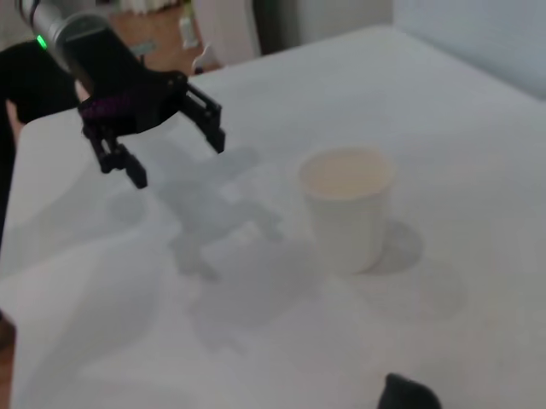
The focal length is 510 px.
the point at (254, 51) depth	185.2 cm.
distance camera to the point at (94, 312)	42.5 cm.
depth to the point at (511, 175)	49.7 cm.
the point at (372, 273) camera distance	41.8 cm.
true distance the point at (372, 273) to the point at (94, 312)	22.9 cm.
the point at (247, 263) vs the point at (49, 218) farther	The point at (49, 218).
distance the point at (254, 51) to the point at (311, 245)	151.9 cm.
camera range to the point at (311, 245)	45.6 cm.
